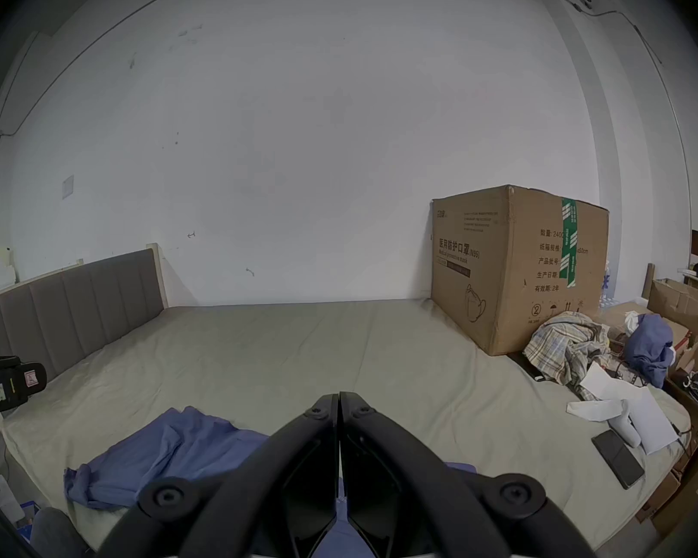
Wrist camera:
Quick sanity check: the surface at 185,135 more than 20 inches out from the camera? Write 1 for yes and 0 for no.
1
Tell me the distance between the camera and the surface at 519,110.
approx. 37.4 inches
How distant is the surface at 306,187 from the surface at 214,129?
approx. 24.3 inches
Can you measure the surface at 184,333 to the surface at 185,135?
approx. 41.1 inches
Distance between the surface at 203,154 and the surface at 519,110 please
approx. 68.5 inches
